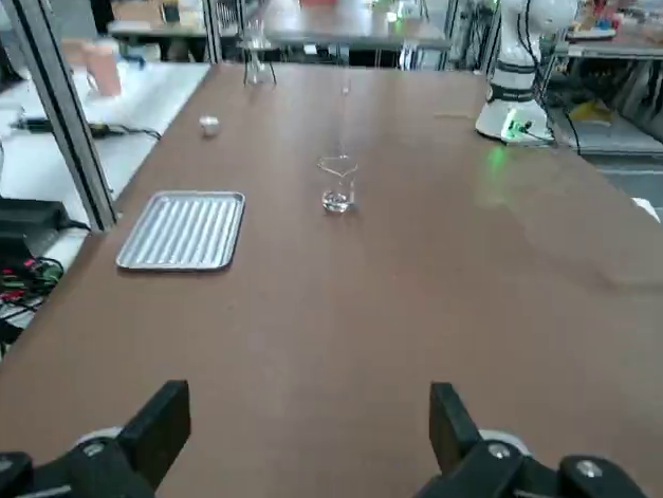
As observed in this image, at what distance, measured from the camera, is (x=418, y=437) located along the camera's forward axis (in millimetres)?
499

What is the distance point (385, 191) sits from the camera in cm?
95.8

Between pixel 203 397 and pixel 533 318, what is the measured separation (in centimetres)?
51.9

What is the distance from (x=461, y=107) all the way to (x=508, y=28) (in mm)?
347

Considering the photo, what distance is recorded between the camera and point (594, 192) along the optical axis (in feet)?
3.28

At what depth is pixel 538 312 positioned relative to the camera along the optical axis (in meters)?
0.68

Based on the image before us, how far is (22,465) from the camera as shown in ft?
0.30

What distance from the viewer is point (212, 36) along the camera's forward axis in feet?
5.75

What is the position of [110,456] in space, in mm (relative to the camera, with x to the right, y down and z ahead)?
(-51, 48, 94)

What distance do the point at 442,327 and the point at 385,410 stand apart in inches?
7.03

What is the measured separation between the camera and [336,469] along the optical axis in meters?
0.47

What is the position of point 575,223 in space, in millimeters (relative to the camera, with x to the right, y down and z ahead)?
(535, -56, 890)

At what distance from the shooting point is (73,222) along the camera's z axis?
2.605ft

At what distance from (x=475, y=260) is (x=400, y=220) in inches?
7.04

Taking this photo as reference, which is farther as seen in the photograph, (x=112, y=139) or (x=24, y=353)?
(x=112, y=139)

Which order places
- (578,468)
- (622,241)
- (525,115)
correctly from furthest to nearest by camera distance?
1. (525,115)
2. (622,241)
3. (578,468)

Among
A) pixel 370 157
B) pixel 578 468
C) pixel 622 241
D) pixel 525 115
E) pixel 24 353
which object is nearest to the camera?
pixel 578 468

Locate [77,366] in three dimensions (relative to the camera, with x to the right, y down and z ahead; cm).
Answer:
(-34.8, 16.1, 55.8)

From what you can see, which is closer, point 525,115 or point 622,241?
point 622,241

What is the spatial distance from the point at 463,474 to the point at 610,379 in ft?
2.07

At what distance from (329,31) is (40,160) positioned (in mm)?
1832

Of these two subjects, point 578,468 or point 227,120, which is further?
point 227,120

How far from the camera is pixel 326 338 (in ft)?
2.01
